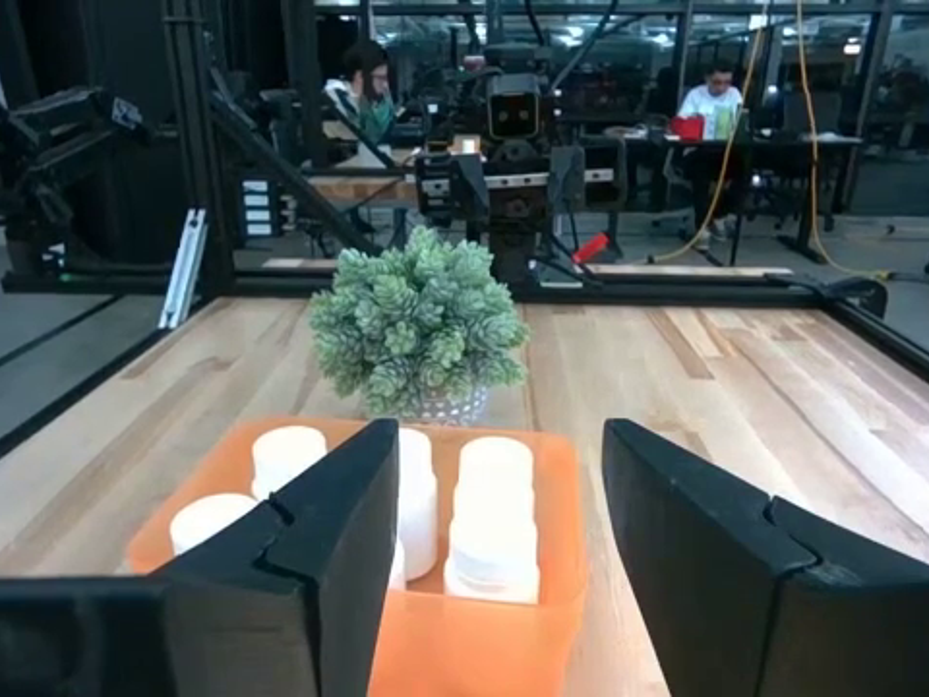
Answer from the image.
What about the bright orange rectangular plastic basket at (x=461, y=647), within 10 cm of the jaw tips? No.
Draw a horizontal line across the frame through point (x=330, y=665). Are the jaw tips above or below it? Above.
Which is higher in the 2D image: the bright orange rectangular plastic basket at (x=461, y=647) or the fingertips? The fingertips.
